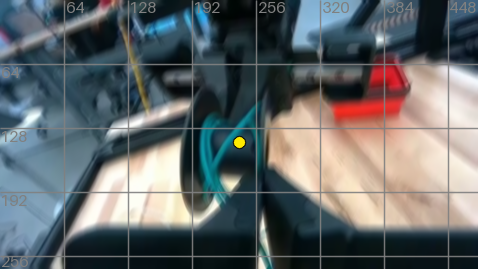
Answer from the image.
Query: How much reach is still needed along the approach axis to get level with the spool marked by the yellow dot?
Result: 2.0 cm
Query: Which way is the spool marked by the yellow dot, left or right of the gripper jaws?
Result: left
